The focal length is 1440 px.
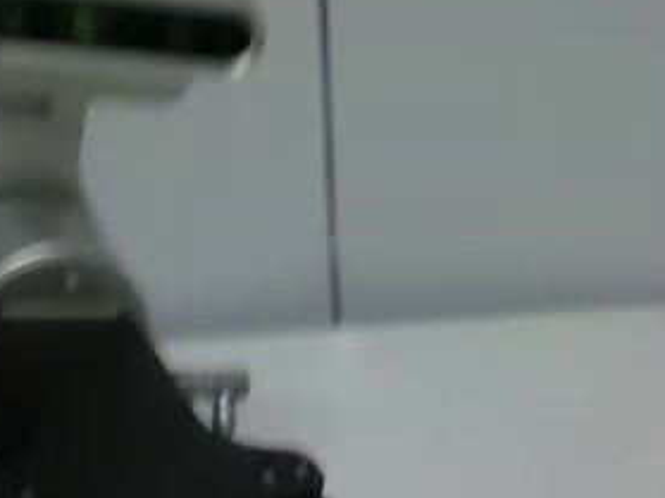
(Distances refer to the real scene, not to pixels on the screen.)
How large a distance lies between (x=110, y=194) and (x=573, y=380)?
277 mm

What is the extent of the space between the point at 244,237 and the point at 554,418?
23.2cm

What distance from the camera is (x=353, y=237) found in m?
0.815

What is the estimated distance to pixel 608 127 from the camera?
31.33 inches

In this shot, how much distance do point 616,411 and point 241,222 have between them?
0.821ft

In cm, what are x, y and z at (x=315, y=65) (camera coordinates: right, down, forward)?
(-0.9, -10.1, 78.6)

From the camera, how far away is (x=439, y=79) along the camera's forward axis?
2.585ft

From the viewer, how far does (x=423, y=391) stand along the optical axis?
0.690 m

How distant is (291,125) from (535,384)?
0.675 feet

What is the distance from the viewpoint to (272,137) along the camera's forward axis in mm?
798

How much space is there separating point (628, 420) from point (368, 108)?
0.237 m

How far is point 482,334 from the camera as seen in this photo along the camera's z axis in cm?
75.6

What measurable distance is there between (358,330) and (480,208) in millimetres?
103

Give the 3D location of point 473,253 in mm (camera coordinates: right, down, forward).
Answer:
(80, 3, 818)

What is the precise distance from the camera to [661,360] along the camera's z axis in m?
0.714

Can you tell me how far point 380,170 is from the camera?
0.804 metres

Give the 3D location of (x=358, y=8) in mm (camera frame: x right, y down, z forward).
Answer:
(14, -131, 775)

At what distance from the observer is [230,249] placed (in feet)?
2.680
